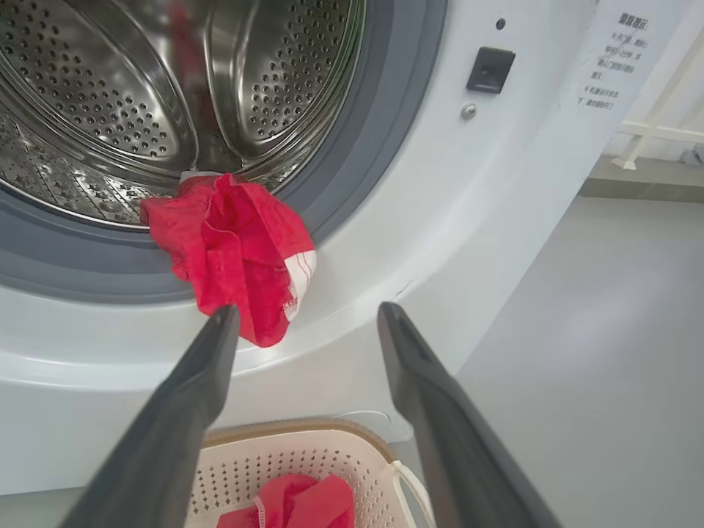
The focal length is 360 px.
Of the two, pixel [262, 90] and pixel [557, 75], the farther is pixel [262, 90].
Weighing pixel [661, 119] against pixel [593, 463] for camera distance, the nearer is pixel [593, 463].
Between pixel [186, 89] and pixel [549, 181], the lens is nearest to pixel [549, 181].
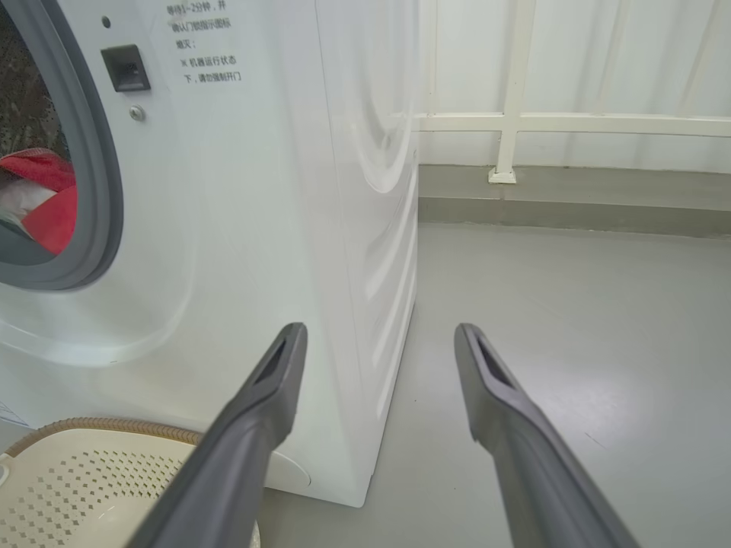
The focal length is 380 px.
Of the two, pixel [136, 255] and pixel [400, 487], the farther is pixel [400, 487].
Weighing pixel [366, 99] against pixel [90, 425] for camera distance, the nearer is pixel [366, 99].
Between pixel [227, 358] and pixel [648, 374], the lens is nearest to pixel [227, 358].
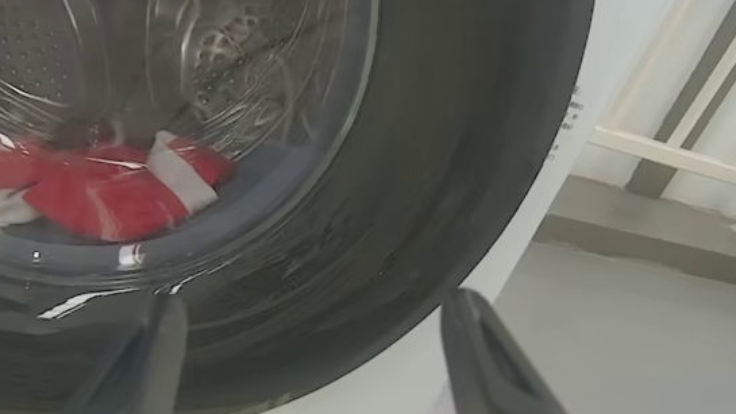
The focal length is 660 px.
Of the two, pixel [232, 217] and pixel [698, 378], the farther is pixel [698, 378].
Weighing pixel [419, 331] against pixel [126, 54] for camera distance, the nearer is pixel [126, 54].
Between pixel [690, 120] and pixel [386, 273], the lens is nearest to pixel [386, 273].
